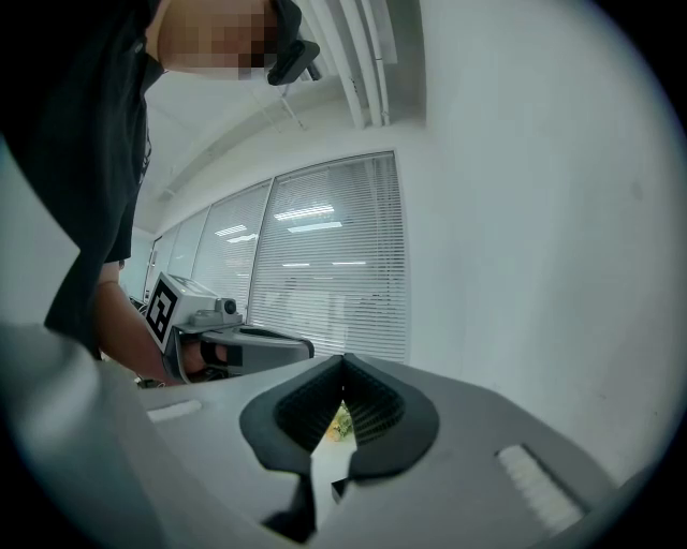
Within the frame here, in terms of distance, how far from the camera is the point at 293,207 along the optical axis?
118.0 cm

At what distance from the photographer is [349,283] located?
3.055 ft

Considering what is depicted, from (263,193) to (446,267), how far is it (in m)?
1.564

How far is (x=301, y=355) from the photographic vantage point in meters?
0.139

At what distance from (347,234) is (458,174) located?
834 mm

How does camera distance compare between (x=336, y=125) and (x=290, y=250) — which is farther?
(x=336, y=125)

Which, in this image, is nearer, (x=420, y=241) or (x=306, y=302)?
(x=420, y=241)

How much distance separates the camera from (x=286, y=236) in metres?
1.137

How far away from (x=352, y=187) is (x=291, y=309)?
36.80 inches

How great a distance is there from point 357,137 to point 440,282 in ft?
4.348

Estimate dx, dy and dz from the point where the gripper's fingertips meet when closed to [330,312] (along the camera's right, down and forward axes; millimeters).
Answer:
(-77, 179, 823)

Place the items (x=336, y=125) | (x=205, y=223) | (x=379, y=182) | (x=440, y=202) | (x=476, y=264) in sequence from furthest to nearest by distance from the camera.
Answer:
(x=205, y=223)
(x=336, y=125)
(x=379, y=182)
(x=440, y=202)
(x=476, y=264)

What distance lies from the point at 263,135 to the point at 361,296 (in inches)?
95.56

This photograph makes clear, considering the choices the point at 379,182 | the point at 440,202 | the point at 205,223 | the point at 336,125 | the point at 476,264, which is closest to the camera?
the point at 476,264

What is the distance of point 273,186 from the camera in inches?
51.23

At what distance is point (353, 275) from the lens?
3.065ft

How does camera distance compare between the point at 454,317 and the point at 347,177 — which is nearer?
the point at 454,317

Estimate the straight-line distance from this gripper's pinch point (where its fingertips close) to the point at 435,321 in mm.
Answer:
818

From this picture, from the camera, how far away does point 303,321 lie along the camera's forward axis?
96.5 cm

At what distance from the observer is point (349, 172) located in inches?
43.59

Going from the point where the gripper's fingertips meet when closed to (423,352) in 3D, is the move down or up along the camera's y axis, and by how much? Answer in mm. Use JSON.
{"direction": "down", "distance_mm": 353}

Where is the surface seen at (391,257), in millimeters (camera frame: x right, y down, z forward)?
(264, -85, 893)

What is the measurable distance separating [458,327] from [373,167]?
1.169m

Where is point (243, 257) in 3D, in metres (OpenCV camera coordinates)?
(-0.844, -0.126, 1.224)

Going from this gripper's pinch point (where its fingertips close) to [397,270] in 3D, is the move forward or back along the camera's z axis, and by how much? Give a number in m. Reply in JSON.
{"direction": "forward", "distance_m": 0.762}

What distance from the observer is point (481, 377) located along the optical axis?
59.2 cm

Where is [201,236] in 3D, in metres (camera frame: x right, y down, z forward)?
(-1.712, -0.438, 1.548)
